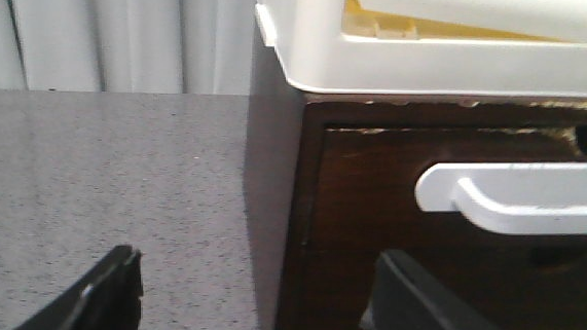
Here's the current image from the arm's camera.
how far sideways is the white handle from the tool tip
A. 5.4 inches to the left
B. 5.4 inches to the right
B. 5.4 inches to the right
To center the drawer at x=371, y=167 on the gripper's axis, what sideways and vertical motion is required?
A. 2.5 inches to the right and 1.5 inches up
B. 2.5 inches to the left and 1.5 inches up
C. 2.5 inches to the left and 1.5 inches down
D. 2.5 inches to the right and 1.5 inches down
D. 2.5 inches to the right and 1.5 inches down
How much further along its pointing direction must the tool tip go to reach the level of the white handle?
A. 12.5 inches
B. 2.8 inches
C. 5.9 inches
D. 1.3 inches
C. 5.9 inches
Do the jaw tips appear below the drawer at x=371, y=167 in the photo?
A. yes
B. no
A. yes
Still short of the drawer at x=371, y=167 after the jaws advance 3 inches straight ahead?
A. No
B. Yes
B. Yes
